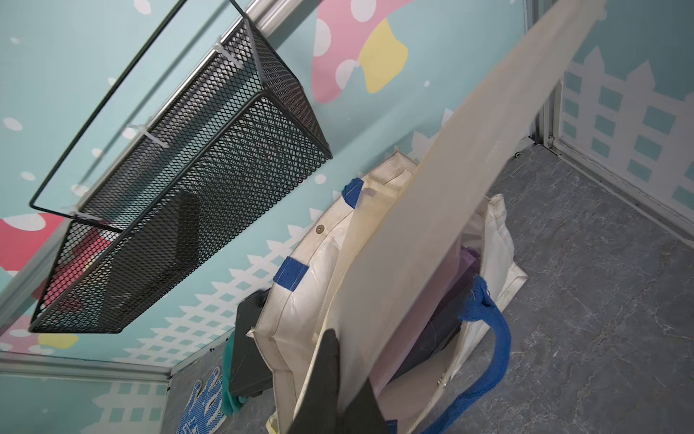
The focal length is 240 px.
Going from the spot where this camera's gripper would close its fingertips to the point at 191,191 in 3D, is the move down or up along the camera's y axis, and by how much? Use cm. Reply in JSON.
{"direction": "up", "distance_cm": 6.6}

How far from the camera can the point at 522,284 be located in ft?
1.214

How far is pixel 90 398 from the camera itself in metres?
0.643

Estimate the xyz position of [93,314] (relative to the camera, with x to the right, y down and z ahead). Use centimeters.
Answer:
(-28.4, 11.1, 27.7)

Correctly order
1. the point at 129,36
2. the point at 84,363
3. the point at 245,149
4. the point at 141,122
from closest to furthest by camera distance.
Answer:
the point at 245,149, the point at 129,36, the point at 141,122, the point at 84,363

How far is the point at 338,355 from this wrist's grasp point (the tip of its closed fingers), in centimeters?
1.5

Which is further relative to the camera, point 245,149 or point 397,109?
point 397,109

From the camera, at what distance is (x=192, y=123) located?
0.999ft

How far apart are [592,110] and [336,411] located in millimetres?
534

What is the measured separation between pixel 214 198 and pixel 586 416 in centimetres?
46.1

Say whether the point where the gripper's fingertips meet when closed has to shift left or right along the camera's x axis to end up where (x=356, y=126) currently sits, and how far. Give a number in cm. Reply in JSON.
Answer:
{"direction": "right", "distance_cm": 2.4}

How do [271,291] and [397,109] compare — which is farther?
[397,109]

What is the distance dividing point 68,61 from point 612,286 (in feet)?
2.345

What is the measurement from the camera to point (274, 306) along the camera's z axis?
331 millimetres

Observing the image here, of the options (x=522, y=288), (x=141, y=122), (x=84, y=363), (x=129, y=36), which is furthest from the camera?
(x=84, y=363)

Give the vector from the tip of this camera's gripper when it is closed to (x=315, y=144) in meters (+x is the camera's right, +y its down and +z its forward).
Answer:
(-0.023, -0.103, 0.108)

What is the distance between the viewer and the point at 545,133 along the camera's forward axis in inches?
18.06

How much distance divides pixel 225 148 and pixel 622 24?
17.75 inches

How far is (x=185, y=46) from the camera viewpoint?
0.944 ft

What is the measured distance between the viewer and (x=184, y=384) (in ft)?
2.295

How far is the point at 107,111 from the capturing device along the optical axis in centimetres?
31.4

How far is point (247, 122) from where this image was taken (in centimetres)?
17.2

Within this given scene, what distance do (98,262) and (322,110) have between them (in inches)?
12.15

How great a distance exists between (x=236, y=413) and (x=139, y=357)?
0.398 m

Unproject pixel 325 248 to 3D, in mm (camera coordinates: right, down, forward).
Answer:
(-24, 53, 368)

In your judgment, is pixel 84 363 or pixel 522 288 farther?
pixel 84 363

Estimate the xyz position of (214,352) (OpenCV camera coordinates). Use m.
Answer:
(-0.358, 0.371, 0.686)
